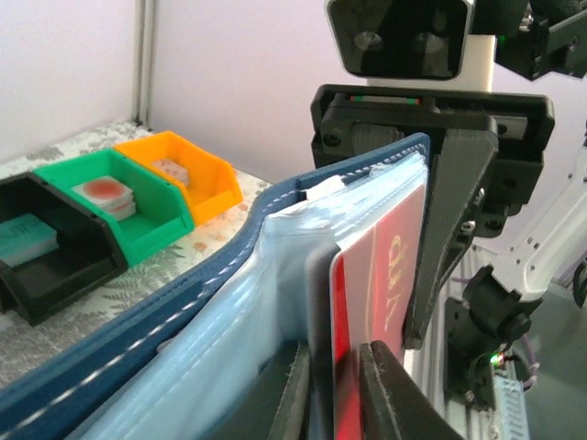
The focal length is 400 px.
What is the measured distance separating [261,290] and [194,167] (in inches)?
26.33

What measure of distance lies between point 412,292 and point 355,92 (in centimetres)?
9.0

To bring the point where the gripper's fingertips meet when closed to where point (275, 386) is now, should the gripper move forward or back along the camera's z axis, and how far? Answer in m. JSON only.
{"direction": "back", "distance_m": 0.025}

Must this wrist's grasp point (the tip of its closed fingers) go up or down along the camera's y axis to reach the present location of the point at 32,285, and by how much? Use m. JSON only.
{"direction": "down", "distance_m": 0.044}

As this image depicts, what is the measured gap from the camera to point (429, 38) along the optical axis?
12.3 centimetres

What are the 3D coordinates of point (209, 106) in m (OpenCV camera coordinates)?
(-0.179, -0.245, 0.876)

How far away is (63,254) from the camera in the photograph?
549mm

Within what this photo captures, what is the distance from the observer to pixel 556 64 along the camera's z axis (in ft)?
0.69

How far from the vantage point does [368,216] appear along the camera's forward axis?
0.300 feet

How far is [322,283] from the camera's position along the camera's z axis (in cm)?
8.1

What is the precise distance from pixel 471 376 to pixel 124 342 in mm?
574

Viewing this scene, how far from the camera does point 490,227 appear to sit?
0.609ft

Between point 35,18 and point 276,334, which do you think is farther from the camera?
point 35,18

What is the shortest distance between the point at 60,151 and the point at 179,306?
781 millimetres

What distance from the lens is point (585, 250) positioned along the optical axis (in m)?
0.74

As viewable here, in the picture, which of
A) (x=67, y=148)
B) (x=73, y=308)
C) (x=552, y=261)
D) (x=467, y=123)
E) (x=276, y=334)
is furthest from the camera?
(x=67, y=148)

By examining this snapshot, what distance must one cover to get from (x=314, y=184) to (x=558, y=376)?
0.68 m

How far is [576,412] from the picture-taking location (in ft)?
1.75

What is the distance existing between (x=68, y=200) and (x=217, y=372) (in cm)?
52.2

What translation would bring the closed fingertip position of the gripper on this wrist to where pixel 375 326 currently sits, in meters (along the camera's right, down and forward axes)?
(0.012, -0.006, 0.010)

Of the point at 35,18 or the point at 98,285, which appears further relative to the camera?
the point at 35,18

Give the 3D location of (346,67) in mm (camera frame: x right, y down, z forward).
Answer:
(19, -56, 143)

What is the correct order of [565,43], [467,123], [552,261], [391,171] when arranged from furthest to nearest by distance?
[552,261] → [565,43] → [467,123] → [391,171]

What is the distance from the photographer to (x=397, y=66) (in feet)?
0.45

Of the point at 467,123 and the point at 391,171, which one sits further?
the point at 467,123

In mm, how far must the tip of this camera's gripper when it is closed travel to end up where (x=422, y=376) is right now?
496

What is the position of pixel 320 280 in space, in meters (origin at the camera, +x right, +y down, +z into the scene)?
(0.006, 0.012, 0.081)
